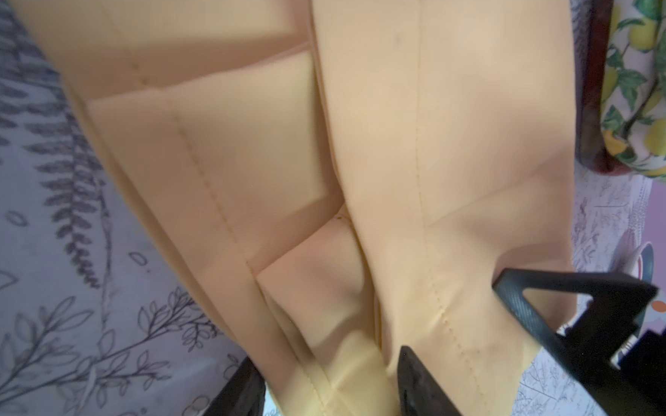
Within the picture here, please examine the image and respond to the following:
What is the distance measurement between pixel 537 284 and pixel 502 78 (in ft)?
0.343

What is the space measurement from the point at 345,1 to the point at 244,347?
9.9cm

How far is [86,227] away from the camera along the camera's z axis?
6.8 centimetres

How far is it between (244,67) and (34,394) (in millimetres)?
99

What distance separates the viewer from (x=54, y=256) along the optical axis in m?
0.065

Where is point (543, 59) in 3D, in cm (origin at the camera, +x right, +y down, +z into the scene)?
(10.8, -7.1, 13.1)

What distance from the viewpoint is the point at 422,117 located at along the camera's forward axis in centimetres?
9.5

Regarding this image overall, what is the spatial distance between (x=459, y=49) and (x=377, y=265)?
0.085 meters

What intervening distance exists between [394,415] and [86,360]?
0.373 ft

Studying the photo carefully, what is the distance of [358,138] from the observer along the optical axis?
0.271 feet

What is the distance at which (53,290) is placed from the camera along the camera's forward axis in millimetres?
65

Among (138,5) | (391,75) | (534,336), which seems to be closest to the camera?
(138,5)

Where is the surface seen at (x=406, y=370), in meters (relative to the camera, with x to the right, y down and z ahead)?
(0.024, 0.049, 0.081)

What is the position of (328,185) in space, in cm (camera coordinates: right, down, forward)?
(-0.2, -0.7, 8.7)

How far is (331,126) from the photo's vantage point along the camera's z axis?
0.254ft

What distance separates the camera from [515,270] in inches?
5.56

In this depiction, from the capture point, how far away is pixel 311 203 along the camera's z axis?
3.38 inches

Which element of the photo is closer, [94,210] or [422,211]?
[94,210]

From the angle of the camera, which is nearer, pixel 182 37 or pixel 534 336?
pixel 182 37

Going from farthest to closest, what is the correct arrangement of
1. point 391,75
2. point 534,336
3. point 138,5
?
point 534,336 > point 391,75 > point 138,5

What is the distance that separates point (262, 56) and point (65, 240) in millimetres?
70

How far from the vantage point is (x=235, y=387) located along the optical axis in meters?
0.071

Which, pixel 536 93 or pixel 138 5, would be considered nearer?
pixel 138 5
